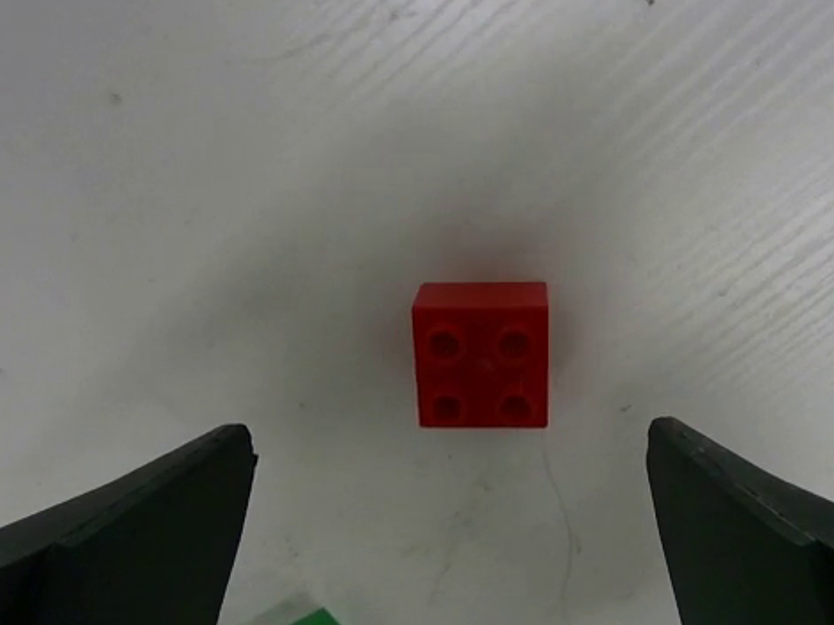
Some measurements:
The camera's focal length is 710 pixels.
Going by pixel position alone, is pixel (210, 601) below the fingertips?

yes

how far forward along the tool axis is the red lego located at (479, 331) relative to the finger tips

0.026 m

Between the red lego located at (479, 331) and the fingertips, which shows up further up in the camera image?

the red lego located at (479, 331)

